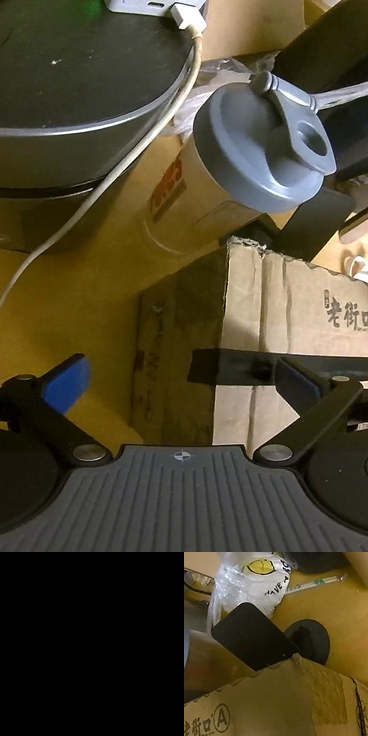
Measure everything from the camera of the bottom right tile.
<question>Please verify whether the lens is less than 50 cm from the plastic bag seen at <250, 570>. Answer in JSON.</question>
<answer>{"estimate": true}</answer>
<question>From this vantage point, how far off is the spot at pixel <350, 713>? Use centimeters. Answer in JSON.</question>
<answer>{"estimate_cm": 18.2}</answer>
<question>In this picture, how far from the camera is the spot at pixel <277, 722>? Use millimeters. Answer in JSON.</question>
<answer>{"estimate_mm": 148}</answer>
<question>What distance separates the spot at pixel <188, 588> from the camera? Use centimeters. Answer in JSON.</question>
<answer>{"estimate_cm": 57.5}</answer>
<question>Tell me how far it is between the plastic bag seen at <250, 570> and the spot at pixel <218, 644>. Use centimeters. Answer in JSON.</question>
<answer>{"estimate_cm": 11.8}</answer>
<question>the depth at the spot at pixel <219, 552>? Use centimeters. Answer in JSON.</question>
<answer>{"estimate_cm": 30.5}</answer>
